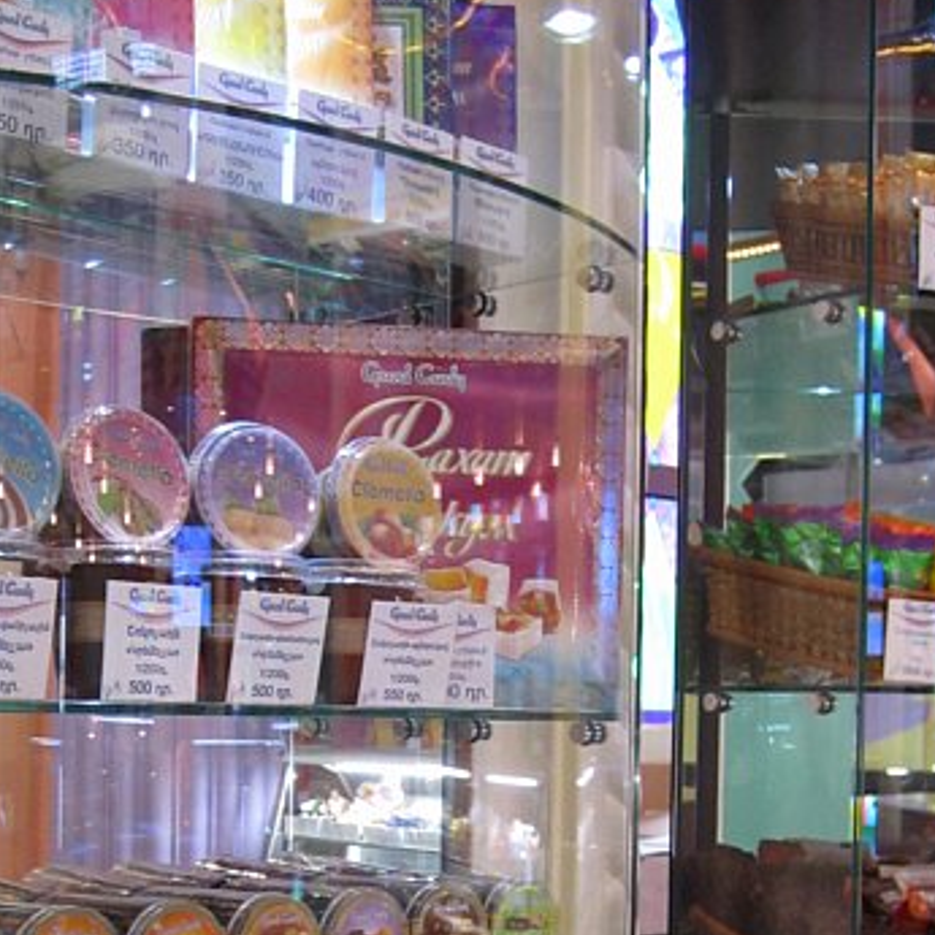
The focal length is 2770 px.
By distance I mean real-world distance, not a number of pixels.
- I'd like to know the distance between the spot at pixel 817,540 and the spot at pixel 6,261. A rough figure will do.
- 0.7 m
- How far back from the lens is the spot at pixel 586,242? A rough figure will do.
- 2.0 m
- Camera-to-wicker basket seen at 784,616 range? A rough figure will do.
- 2.2 m
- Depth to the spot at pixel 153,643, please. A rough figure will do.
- 1.7 m
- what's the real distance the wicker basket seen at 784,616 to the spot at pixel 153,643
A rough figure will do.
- 0.7 m
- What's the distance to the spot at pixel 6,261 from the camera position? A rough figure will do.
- 1.9 m
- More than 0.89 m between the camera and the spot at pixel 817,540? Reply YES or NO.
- YES
